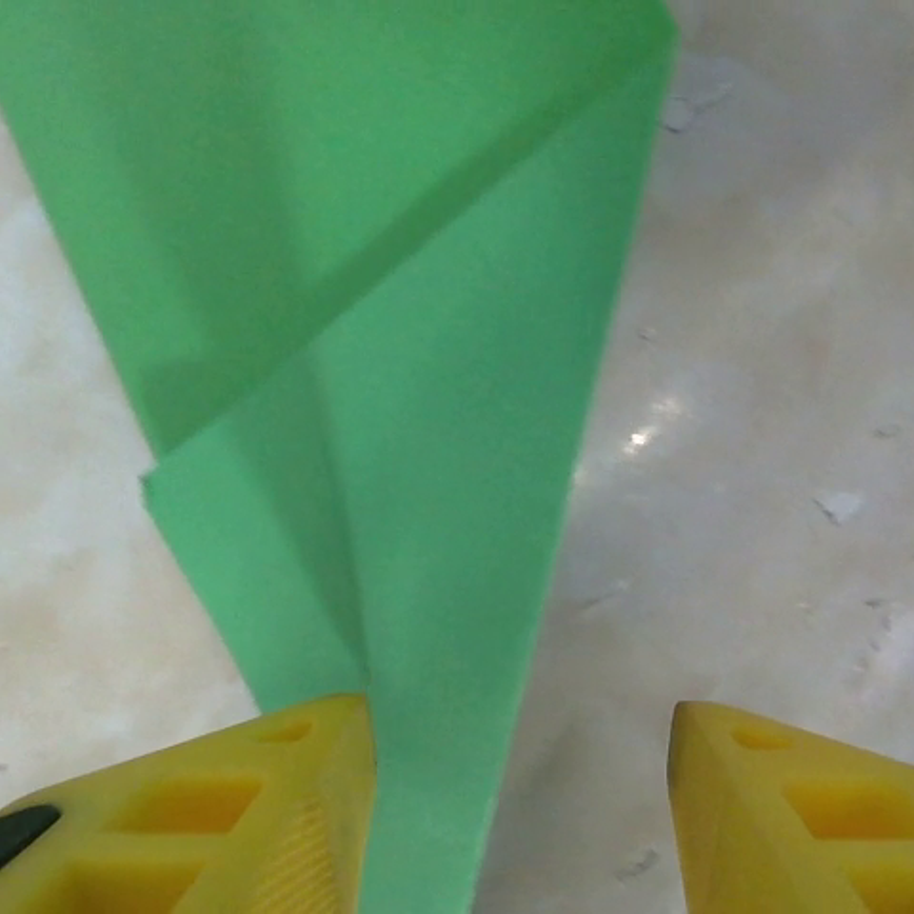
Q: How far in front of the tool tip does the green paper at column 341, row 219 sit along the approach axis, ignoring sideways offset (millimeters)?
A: Something like 69 mm.
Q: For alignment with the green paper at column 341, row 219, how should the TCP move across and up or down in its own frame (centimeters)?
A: It's 3.3 cm to the left and 5.2 cm up.
